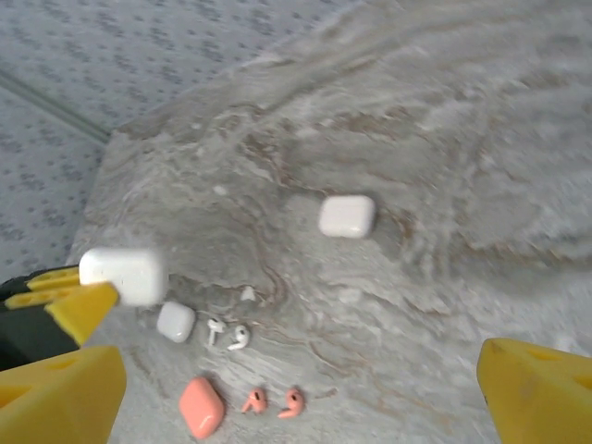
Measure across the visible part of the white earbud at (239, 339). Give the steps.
True size ≈ 2.8 cm
Edge pixels: (236, 348), (246, 325)
Size in the image = sqrt((246 - 236)^2 + (348 - 325)^2) = 25 px
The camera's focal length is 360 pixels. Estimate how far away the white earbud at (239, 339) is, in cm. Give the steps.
Depth = focal length * true size / size in the image = 360 * 2.8 / 25 = 40.3 cm
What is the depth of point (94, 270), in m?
0.25
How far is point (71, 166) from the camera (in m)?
0.85
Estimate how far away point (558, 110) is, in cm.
30.6
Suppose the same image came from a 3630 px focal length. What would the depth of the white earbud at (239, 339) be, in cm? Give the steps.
Depth = focal length * true size / size in the image = 3630 * 2.8 / 25 = 406.6 cm
